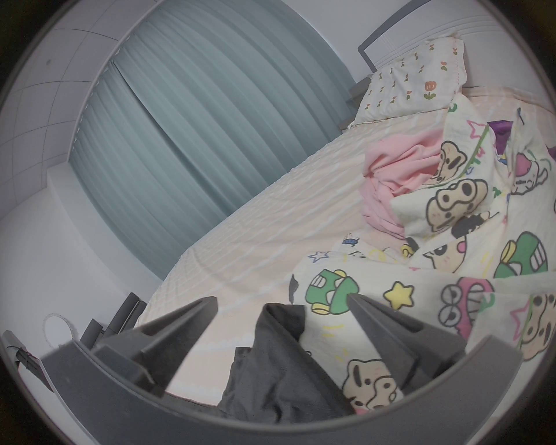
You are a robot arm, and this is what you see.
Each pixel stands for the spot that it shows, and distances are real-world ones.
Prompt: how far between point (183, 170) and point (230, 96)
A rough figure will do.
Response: 75cm

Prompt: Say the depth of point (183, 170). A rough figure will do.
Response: 119cm

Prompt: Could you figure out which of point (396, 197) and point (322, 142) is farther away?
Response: Point (322, 142)

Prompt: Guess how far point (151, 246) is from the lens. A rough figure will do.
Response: 161cm

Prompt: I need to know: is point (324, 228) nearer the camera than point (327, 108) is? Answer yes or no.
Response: Yes

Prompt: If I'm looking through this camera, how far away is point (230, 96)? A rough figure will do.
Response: 94cm

